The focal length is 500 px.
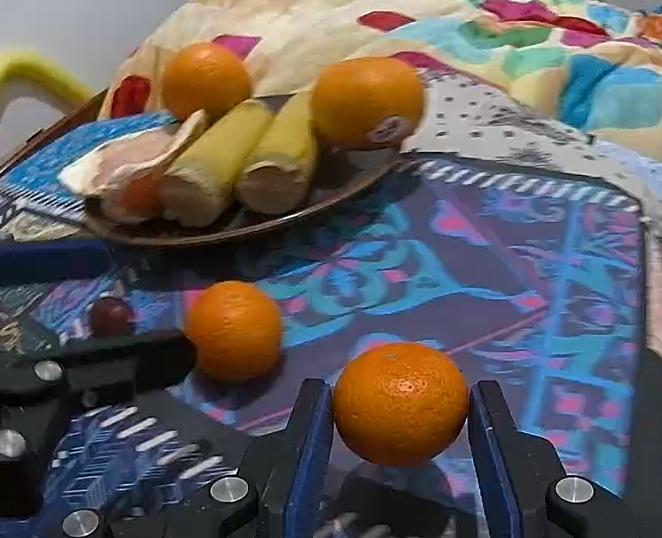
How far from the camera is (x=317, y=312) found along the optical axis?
0.20 metres

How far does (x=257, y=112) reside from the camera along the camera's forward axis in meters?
0.29

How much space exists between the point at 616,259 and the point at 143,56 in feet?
2.59

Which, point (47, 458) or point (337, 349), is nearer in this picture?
point (47, 458)

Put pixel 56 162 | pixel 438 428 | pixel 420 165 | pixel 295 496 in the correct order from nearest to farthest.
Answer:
pixel 295 496, pixel 438 428, pixel 420 165, pixel 56 162

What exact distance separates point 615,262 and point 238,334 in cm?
16.2

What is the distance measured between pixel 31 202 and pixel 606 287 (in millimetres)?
385

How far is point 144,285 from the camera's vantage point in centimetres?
23.1

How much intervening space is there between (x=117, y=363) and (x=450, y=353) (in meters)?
0.11

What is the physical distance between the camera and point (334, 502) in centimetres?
13.7

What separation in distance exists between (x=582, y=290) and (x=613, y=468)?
0.267 feet

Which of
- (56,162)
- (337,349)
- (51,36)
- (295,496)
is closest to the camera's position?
(295,496)

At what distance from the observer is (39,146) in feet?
2.25

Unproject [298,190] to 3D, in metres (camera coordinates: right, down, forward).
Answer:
(-0.016, -0.037, 0.234)

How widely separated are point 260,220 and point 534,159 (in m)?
0.16

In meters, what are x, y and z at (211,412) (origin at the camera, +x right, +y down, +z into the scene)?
(-0.043, 0.050, 0.170)

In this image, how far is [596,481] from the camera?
12.6 cm

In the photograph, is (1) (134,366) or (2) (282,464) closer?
(2) (282,464)

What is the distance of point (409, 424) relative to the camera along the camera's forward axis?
10.9 cm

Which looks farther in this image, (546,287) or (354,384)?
(546,287)

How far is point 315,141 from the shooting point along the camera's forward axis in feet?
0.85

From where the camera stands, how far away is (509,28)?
635 millimetres

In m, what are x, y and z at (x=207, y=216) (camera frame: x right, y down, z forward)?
(-0.060, -0.025, 0.236)
